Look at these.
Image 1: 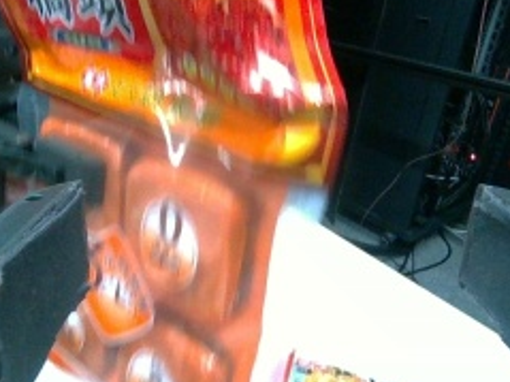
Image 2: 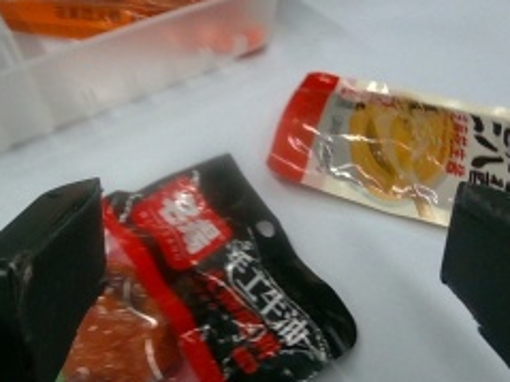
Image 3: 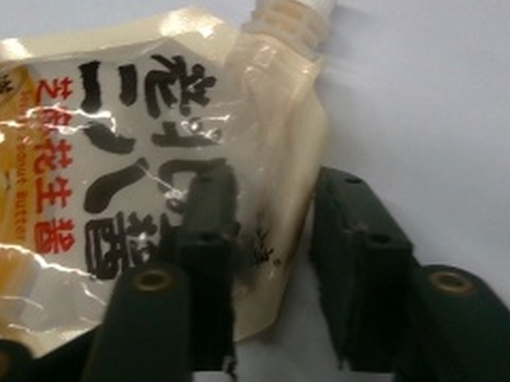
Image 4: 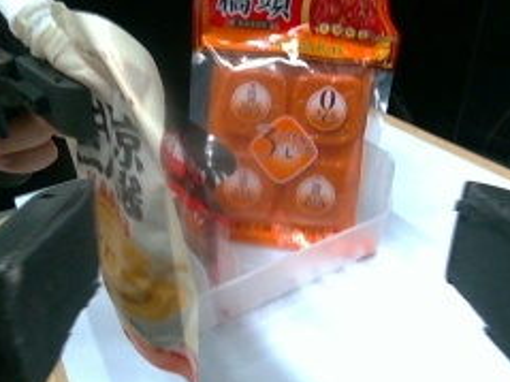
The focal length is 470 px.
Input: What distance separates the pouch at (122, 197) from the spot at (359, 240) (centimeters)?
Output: 29.0 centimetres.
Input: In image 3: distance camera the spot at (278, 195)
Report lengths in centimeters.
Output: 9.1 centimetres.
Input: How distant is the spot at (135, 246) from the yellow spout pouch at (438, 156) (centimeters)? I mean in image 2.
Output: 14.6 centimetres.
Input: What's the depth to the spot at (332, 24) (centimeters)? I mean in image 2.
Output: 33.6 centimetres.
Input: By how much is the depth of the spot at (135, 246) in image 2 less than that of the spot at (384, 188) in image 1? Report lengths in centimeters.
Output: 156.0 centimetres.
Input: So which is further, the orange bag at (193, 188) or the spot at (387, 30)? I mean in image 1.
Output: The spot at (387, 30).
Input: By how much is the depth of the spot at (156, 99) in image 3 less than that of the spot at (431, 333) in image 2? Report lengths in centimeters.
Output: 6.9 centimetres.
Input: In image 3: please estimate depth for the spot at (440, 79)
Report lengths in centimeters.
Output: 13.4 centimetres.
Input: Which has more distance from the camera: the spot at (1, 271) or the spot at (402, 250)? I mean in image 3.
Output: The spot at (1, 271).
